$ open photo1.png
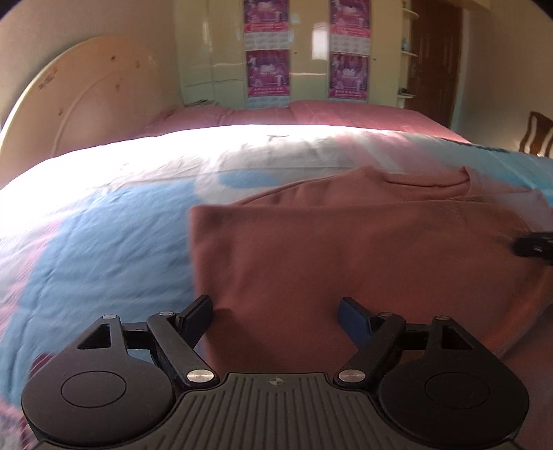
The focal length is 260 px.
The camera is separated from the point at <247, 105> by 2.06 meters.
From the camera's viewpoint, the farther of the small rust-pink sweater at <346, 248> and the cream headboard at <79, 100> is the cream headboard.
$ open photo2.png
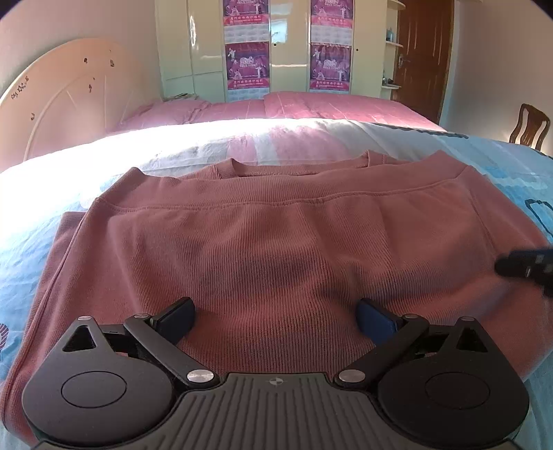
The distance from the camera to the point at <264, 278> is 0.15 meters.
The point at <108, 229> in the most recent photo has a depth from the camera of 0.18 meters.
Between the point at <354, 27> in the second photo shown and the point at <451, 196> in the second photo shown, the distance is 2.38 meters.
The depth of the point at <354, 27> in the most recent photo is 1.62 meters.
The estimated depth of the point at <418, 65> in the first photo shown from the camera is 2.13 meters.
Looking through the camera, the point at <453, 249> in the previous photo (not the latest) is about 0.17 meters away.
